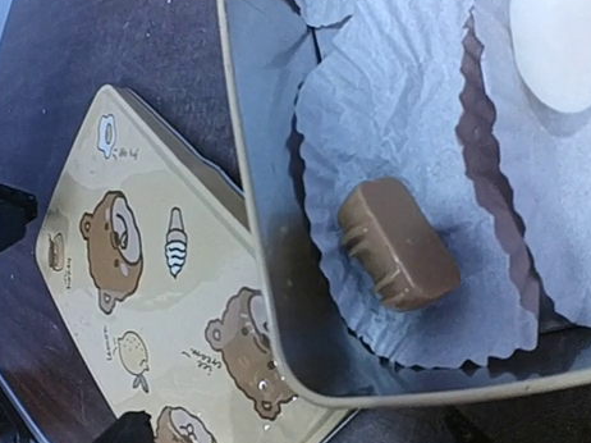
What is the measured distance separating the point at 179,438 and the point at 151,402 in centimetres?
2.0

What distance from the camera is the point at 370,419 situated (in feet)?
0.39

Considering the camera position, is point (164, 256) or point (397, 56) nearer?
point (397, 56)

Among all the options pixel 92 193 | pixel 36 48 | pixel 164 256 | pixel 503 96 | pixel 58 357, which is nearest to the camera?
pixel 503 96

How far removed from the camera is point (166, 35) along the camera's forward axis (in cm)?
19.0

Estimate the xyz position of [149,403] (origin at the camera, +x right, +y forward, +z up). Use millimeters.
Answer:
(-59, 159, -75)

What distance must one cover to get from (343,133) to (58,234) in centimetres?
18.0

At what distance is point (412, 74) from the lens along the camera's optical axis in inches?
4.28

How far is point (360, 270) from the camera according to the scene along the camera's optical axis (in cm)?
10.6

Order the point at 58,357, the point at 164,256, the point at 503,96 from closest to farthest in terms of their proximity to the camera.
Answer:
the point at 503,96
the point at 164,256
the point at 58,357

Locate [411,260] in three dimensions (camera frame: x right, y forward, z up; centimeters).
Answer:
(2.6, 9.5, -0.9)

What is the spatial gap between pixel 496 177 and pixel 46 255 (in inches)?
9.22

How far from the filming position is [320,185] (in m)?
0.11

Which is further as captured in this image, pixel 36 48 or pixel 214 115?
pixel 36 48

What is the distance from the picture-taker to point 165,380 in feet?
0.50

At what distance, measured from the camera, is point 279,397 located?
124 millimetres

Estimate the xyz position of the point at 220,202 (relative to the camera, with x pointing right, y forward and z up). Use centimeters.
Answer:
(-2.5, 14.1, 0.6)

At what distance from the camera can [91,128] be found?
0.20 meters

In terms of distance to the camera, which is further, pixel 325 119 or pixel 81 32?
pixel 81 32

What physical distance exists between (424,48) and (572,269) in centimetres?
6.9

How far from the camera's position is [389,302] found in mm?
95

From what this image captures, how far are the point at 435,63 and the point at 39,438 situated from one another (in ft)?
1.13
